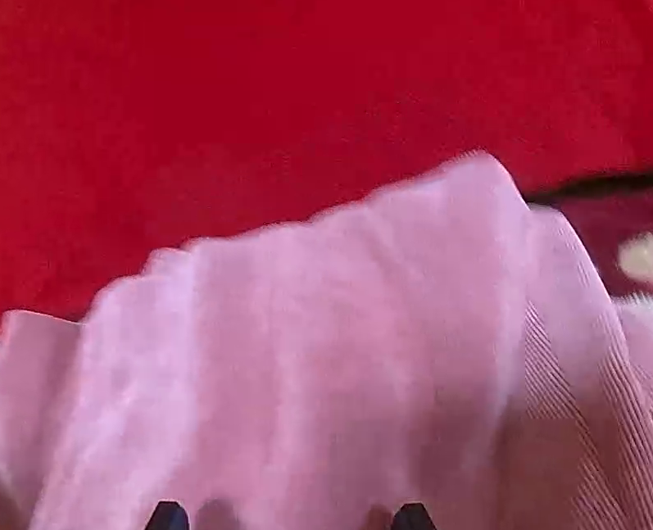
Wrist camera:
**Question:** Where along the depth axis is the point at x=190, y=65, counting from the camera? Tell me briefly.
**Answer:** That's 37.0 centimeters.

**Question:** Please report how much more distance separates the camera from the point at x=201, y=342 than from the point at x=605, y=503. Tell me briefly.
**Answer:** Just about 8.9 centimeters.

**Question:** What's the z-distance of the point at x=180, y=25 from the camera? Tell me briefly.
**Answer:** I'd estimate 36.9 centimeters.

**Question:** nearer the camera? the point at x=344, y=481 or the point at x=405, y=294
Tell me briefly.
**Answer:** The point at x=344, y=481 sits closer.

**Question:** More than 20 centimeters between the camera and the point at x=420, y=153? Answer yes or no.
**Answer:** Yes.

